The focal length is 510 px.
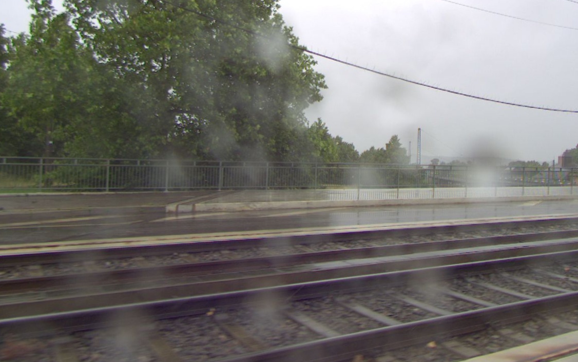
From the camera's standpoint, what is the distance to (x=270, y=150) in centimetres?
2357

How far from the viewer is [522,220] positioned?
1211 centimetres

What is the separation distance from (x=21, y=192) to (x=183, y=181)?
20.5 ft

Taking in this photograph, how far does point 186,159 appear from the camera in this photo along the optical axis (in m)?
24.9

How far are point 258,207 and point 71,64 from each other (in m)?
7.89

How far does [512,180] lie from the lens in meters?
31.2

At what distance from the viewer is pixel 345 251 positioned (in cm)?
756

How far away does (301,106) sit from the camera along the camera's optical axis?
80.7 ft

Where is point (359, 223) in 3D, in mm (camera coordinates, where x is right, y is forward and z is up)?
(1478, 10720, -849)

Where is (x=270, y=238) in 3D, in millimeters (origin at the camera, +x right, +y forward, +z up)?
(-304, 8575, -931)

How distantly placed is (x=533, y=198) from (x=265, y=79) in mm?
14402

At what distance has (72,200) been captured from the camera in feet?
49.5

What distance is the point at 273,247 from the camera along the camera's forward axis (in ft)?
27.1

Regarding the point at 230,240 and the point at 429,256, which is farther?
the point at 230,240

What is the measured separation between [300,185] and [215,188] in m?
5.34

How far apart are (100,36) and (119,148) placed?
13.6 feet

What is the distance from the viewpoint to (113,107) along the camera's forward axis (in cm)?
1957

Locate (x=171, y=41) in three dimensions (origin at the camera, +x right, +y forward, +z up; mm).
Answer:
(-3970, 16921, 4510)

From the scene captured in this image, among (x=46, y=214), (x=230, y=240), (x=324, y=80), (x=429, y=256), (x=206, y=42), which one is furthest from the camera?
(x=324, y=80)

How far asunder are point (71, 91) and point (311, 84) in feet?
42.7

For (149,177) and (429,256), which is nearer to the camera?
(429,256)

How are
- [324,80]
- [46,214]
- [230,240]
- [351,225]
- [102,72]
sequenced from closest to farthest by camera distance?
1. [230,240]
2. [351,225]
3. [46,214]
4. [102,72]
5. [324,80]

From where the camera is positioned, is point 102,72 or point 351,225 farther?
point 102,72
